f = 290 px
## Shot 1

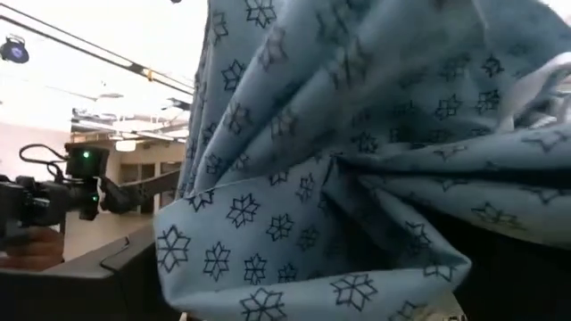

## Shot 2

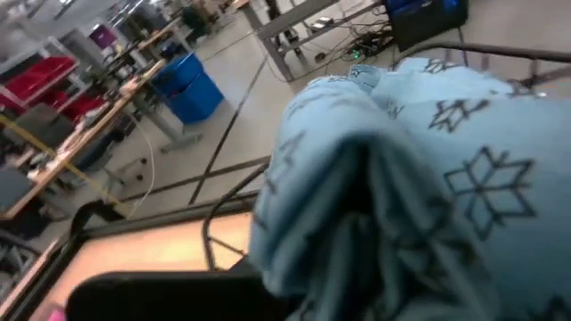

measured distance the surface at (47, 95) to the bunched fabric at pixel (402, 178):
5.5 metres
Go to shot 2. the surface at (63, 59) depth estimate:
4.4 metres
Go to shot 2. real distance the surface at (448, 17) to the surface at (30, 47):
5.6 metres
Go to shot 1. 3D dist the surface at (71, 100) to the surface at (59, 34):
0.7 metres
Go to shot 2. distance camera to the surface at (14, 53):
4.2 metres
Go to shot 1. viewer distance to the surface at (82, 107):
2.9 metres
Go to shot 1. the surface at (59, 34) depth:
2.4 metres
